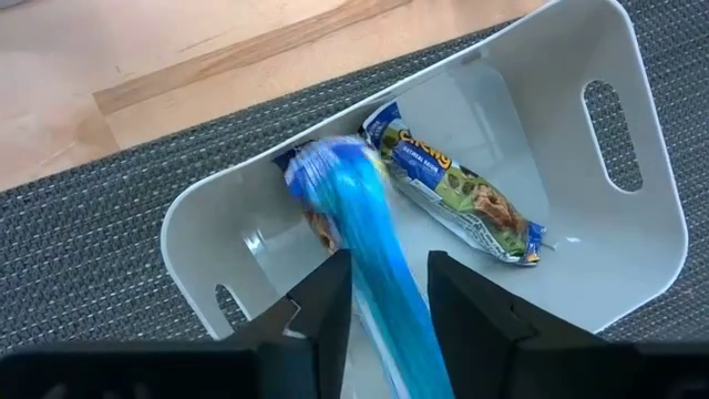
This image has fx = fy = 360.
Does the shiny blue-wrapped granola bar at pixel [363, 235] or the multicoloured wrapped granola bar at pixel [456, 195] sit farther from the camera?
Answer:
multicoloured wrapped granola bar
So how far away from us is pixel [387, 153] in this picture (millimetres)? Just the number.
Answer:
184
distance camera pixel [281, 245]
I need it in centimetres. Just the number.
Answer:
20.6
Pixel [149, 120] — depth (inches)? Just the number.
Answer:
7.2
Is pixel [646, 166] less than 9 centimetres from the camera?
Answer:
No.
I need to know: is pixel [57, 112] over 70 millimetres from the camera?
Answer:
Yes.
